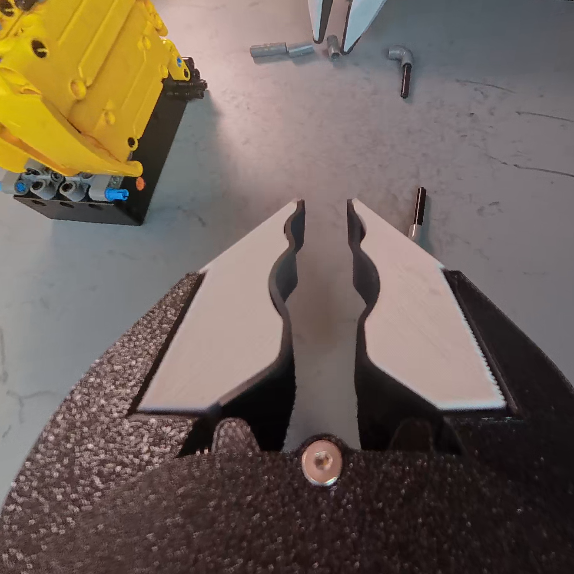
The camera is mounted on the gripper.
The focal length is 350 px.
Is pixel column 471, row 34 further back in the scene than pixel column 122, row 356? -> Yes
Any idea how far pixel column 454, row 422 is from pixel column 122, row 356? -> The distance is about 0.066 m.
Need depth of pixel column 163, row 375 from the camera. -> About 0.075 m from the camera.
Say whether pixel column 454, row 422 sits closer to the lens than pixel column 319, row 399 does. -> Yes
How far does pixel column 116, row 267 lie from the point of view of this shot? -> The depth is 0.198 m.
